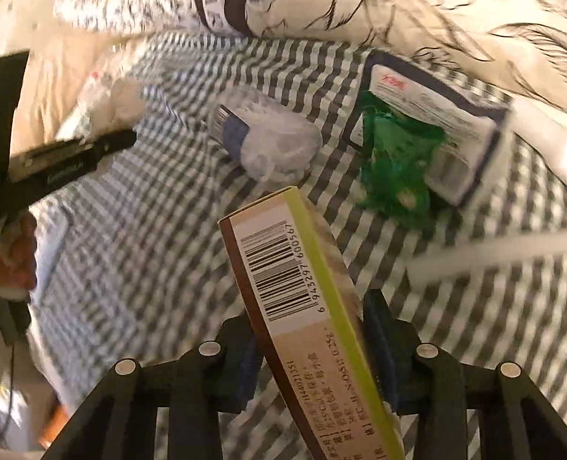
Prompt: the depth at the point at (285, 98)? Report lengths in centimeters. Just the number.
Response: 24.9

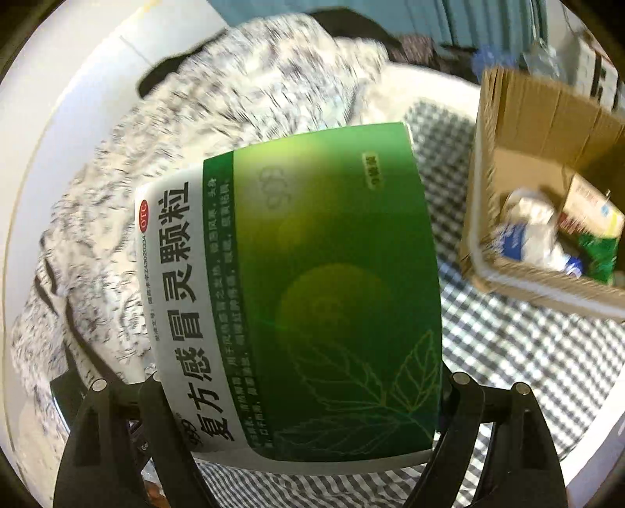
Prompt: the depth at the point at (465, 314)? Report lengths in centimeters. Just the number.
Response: 23.9

